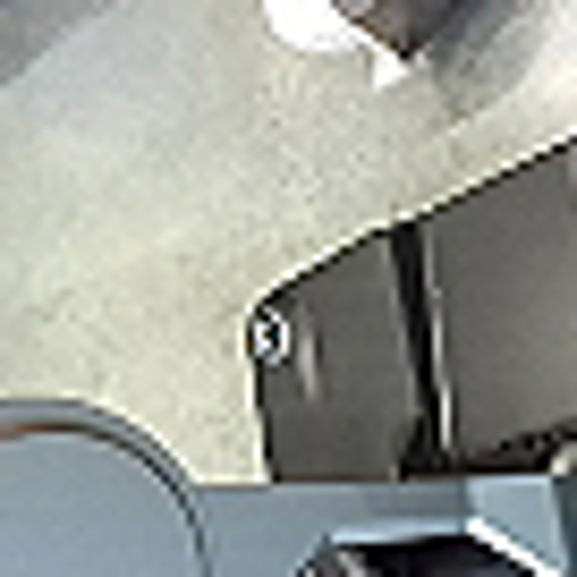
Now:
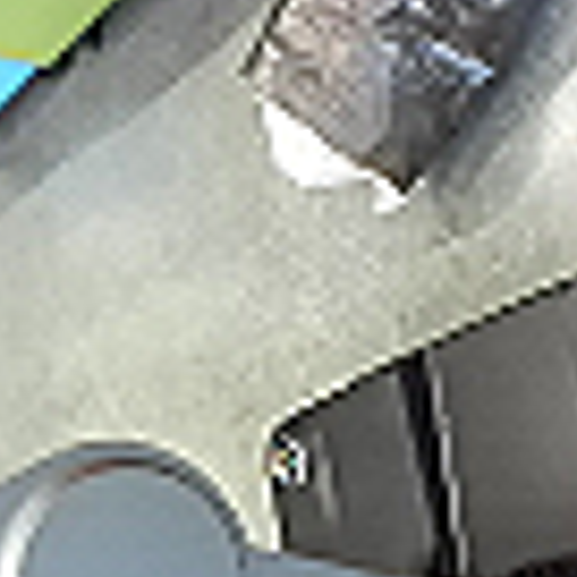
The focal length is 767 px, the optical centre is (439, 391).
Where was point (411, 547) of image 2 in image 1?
[395, 421]
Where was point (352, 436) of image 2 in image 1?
[337, 307]
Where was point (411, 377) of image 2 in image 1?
[403, 247]
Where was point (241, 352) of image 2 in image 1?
[226, 249]
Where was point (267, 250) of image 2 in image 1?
[257, 140]
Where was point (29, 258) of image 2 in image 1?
[9, 153]
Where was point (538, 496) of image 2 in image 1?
[531, 365]
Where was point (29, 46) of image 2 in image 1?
out of view
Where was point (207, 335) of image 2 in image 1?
[192, 231]
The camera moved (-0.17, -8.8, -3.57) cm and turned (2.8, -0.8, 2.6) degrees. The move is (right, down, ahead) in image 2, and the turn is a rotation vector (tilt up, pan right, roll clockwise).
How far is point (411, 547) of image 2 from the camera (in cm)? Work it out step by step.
Match in image 1: (395, 421)
Lens distortion: small
Corrected for the turn = (395, 421) rotated by (-2.8, 0.8, -2.6) degrees = (408, 460)
Parallax in y = 460 - 547 = -87 px
Pixels from centre = 460 - 391 = 69 px
Depth = (focal length · move down - pixels from centre · move ahead) / parallax = (767 · (-8.8) - 69 · (-3.57)) / (-87) = (-6749.6 - (-246.33)) / (-87) = -6503.27 / (-87) = 74.8 cm
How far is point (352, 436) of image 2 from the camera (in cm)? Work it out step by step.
Match in image 1: (337, 307)
Lens distortion: small
Corrected for the turn = (337, 307) rotated by (-2.8, 0.8, -2.6) degrees = (345, 349)
Parallax in y = 349 - 436 = -87 px
Pixels from centre = 349 - 391 = -42 px
Depth = (focal length · move down - pixels from centre · move ahead) / parallax = (767 · (-8.8) - (-42) · (-3.57)) / (-87) = (-6749.6 - 149.94) / (-87) = -6899.54 / (-87) = 79.3 cm
